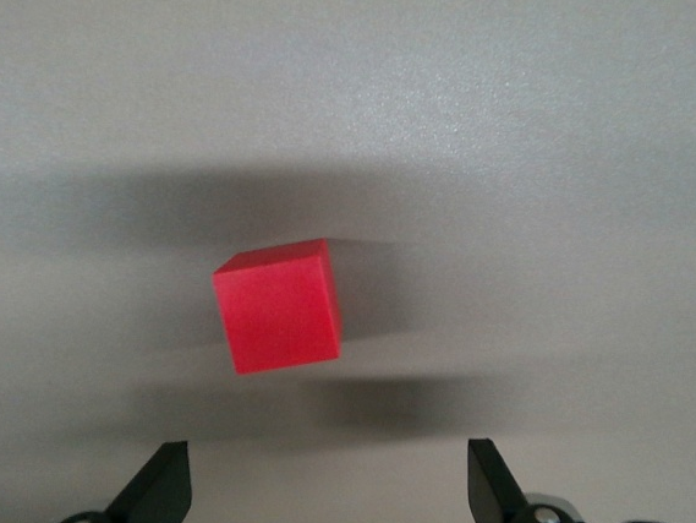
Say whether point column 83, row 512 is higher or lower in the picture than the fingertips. lower
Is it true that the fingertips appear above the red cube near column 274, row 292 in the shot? no
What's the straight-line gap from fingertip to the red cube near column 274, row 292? 5.9 centimeters
